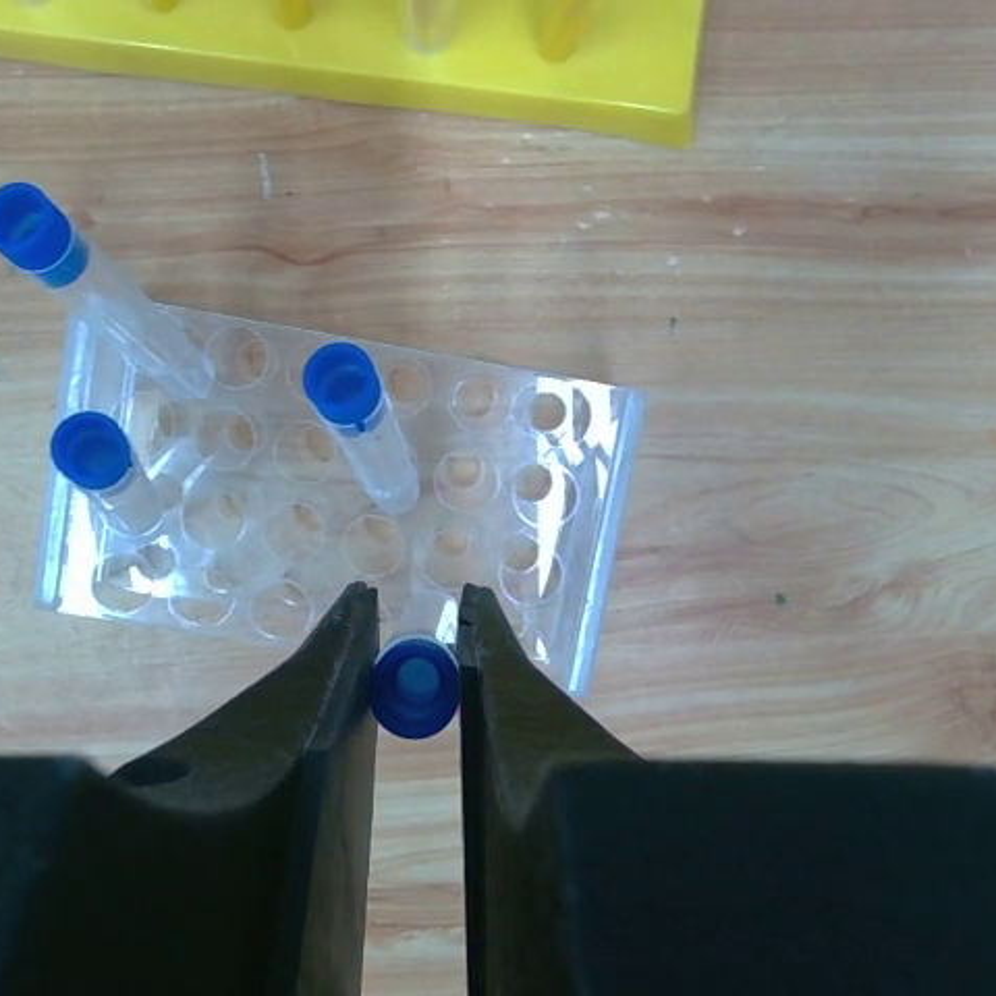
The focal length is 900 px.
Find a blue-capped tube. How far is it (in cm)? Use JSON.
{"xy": [30, 233], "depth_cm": 15.1}
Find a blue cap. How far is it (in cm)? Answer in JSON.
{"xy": [413, 685], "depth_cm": 11.4}
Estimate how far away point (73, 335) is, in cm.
23.5
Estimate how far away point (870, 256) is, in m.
0.237
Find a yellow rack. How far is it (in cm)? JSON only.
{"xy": [573, 63], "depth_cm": 21.7}
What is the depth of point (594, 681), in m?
0.248
